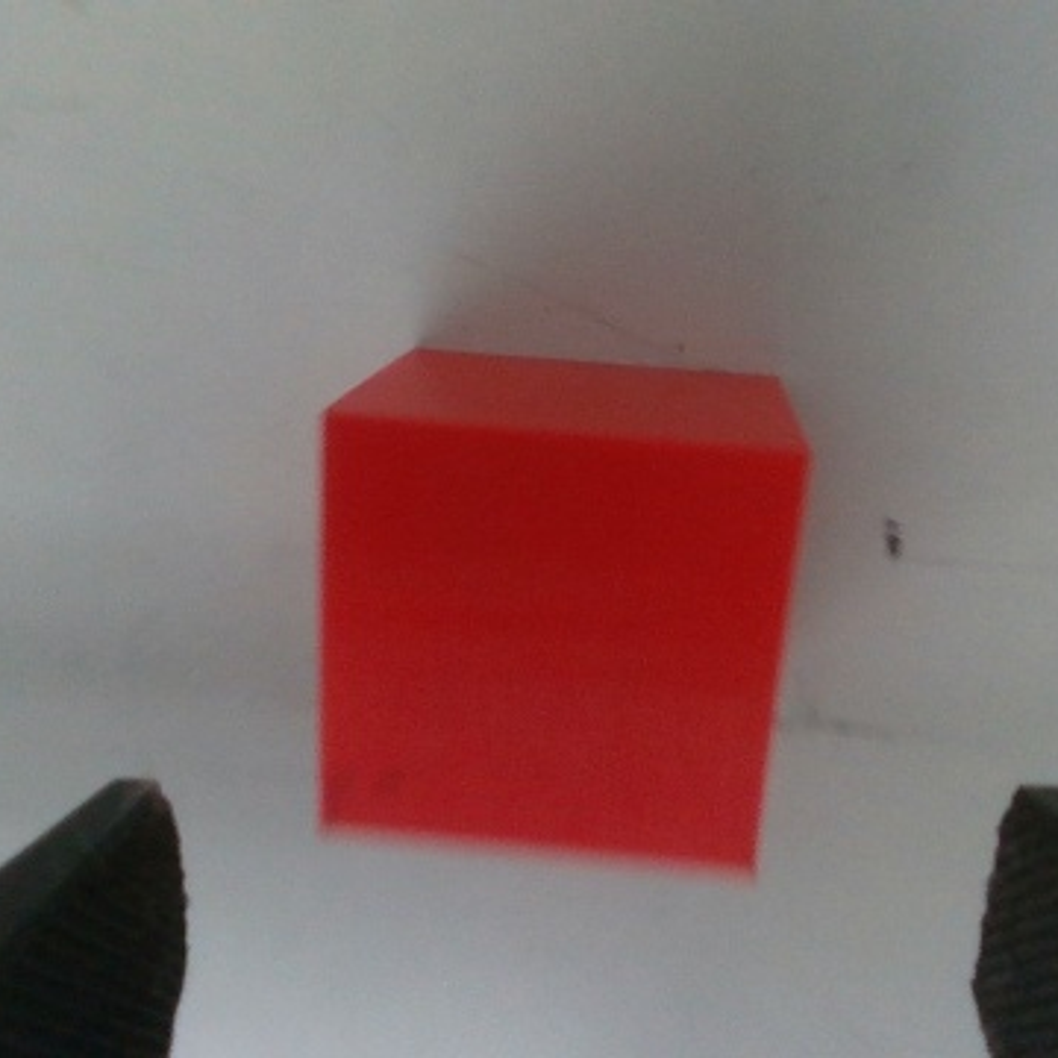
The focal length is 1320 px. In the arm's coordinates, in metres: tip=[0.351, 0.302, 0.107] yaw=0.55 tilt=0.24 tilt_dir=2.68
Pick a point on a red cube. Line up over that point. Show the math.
Red cube: pixel (556, 612)
Going straight down, the gripper lands at: (589, 806)
Offset right in the image ≈ -0.004 m
Offset up in the image ≈ 0.021 m
Image right, in the arm's axes = (cos(yaw), sin(yaw)) = (cos(0.55), sin(0.55)) = (0.853, 0.523)
Image up, in the arm's axes = (-sin(yaw), cos(yaw)) = (-0.523, 0.853)
Move = offset right × image right + offset up × image up = -0.004 × (0.853, 0.523) + 0.021 × (-0.523, 0.853) = (-0.014, 0.016) m
New position = tip + move = (0.351, 0.302) + (-0.014, 0.016) = (0.337, 0.318) m
Distance to move = √((-0.014)² + 0.016²) = 0.021 m
Lined up to begin with (within 0.02 m)? 0.021 ≥ 0.02, so no
